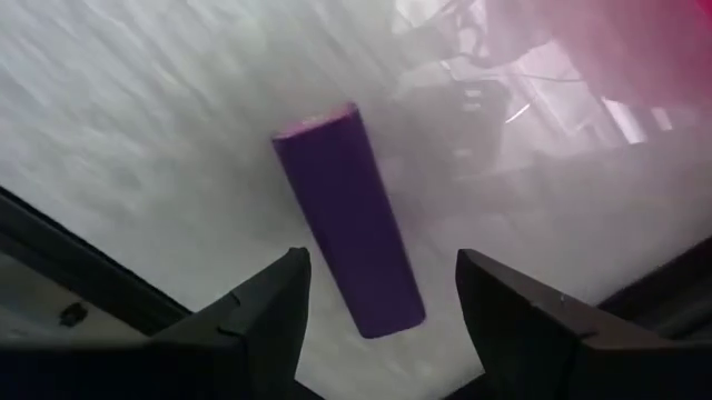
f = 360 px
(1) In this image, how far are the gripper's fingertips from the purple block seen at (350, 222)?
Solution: 1.6cm.
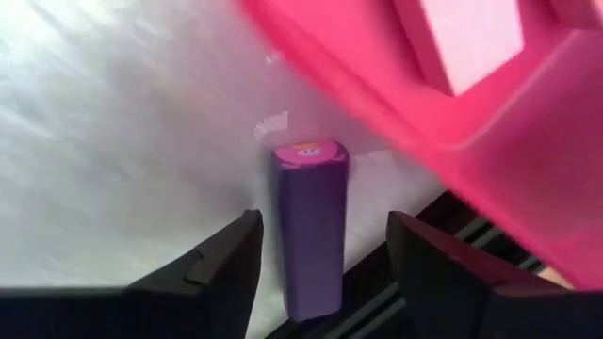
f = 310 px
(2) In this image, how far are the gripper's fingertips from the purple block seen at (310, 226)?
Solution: 0.7cm.
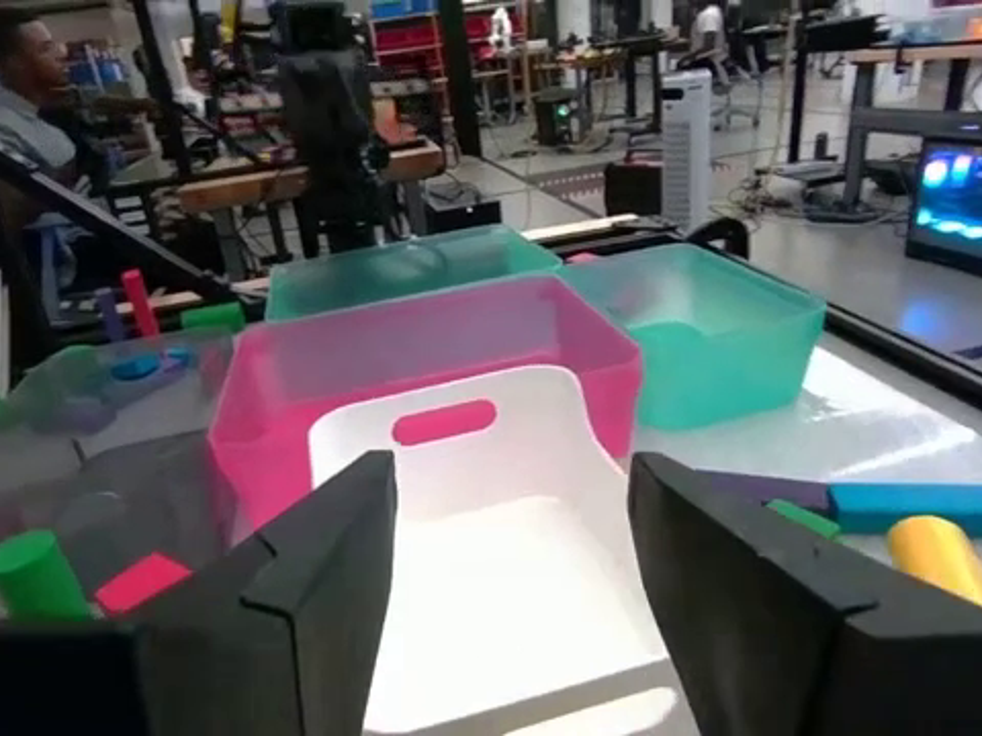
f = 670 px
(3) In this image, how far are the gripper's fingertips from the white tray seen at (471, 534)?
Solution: 26.5cm.
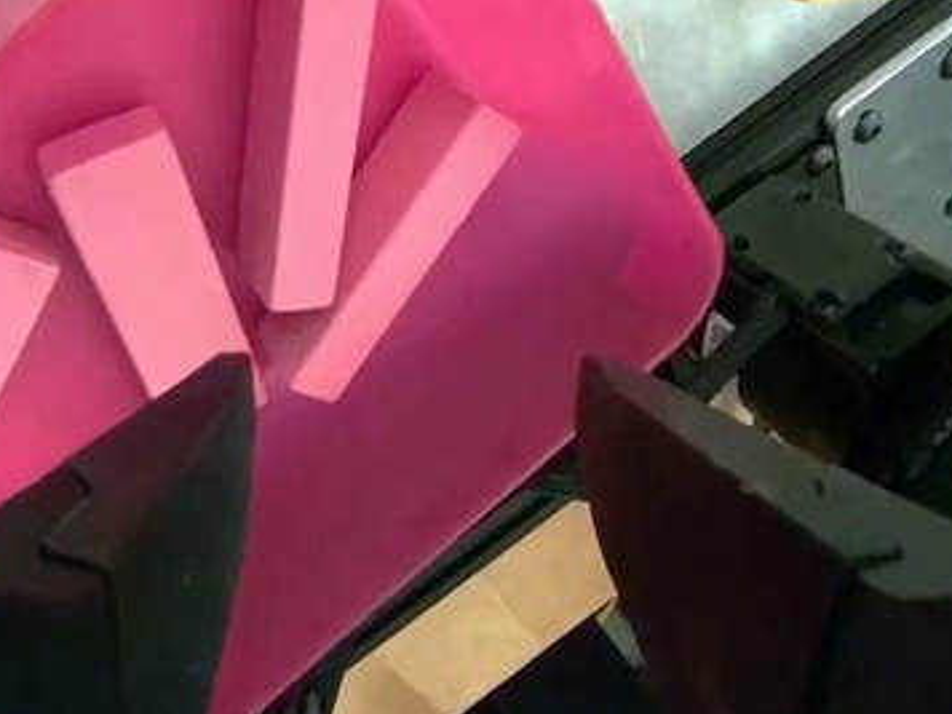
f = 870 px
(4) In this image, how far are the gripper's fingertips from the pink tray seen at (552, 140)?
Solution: 9.0cm.
